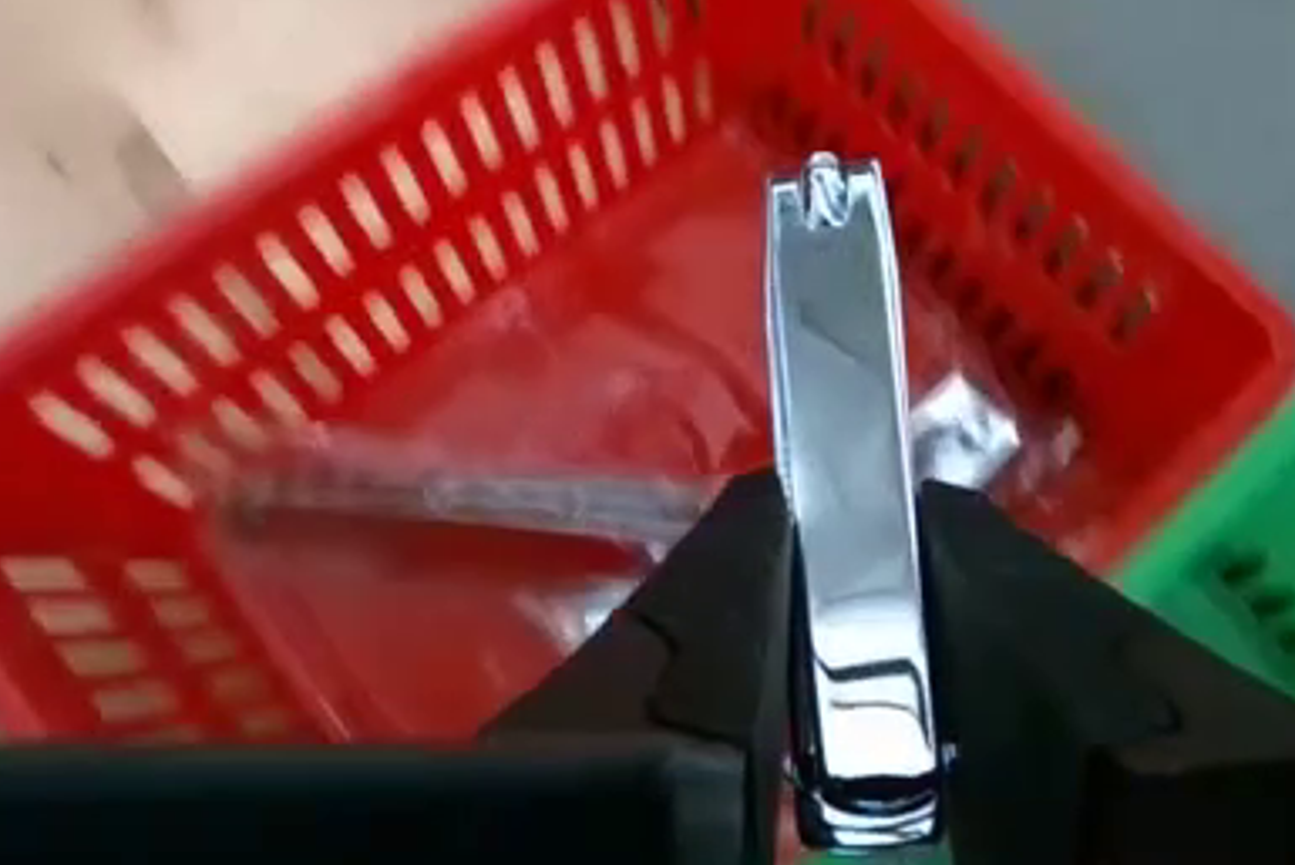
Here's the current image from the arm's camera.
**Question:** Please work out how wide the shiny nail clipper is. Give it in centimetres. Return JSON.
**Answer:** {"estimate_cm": 1.1}

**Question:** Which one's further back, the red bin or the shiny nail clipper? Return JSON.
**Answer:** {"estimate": "red bin"}

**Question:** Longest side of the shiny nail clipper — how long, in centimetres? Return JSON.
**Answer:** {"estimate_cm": 6.6}

